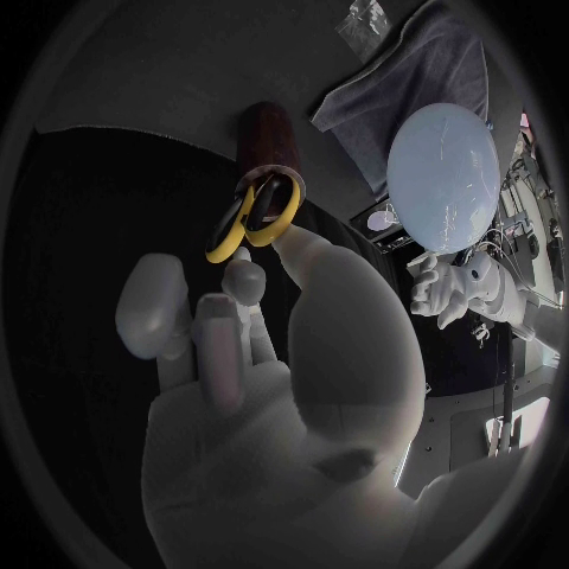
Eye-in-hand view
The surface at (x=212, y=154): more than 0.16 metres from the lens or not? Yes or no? Yes.
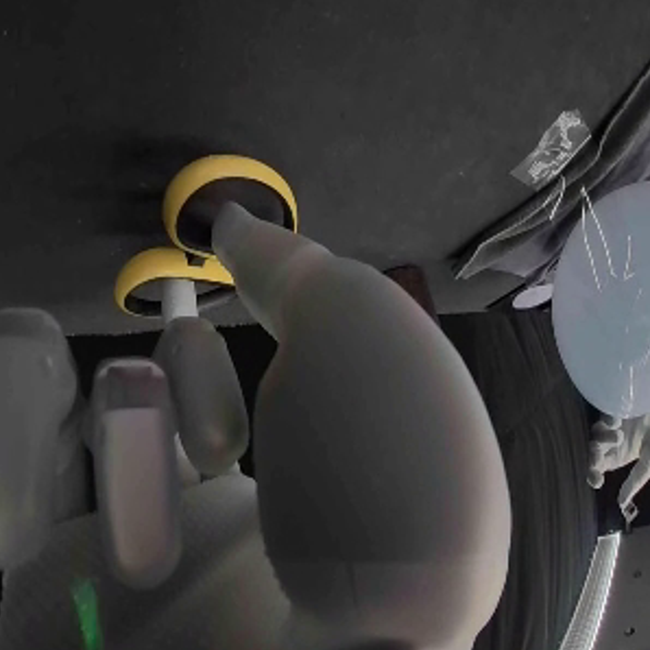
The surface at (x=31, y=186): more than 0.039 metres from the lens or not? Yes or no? Yes.
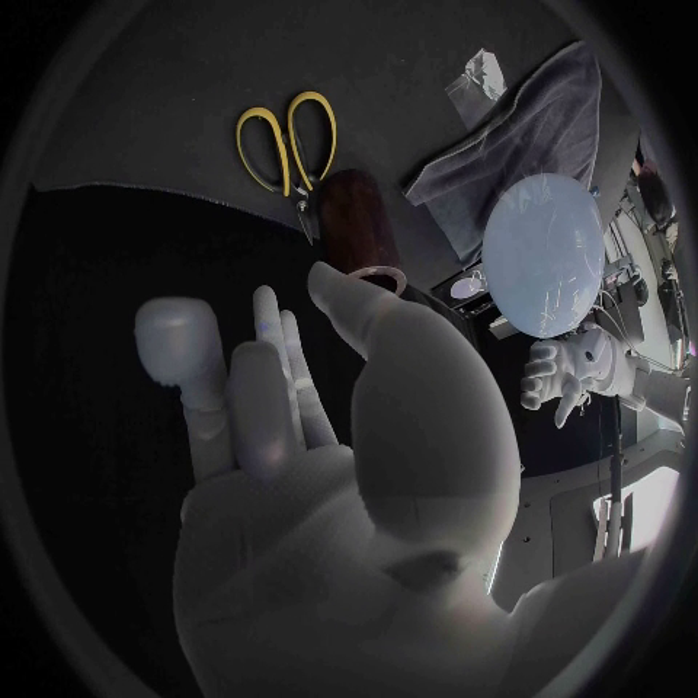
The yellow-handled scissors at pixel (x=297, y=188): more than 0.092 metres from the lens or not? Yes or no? Yes.
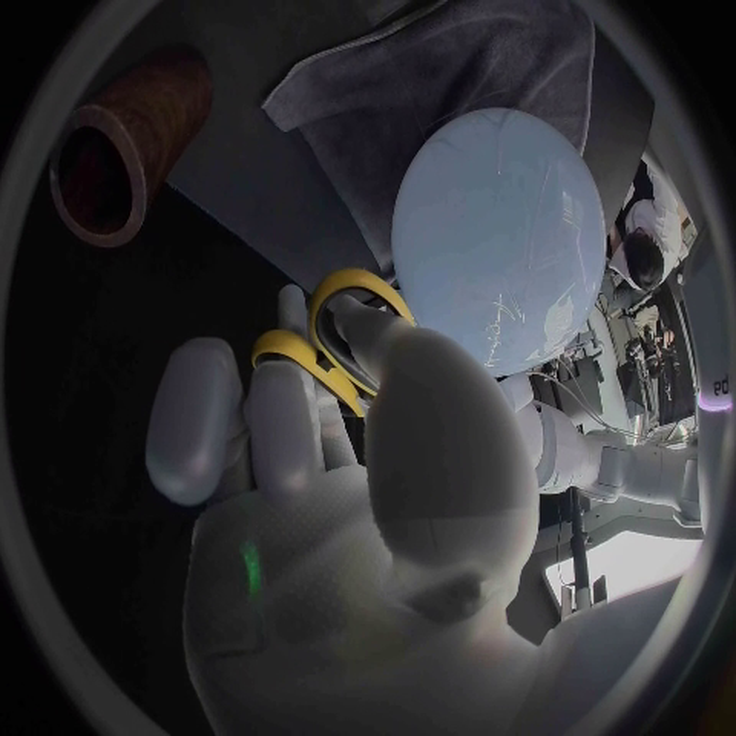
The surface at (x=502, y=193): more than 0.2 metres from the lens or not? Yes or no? No.
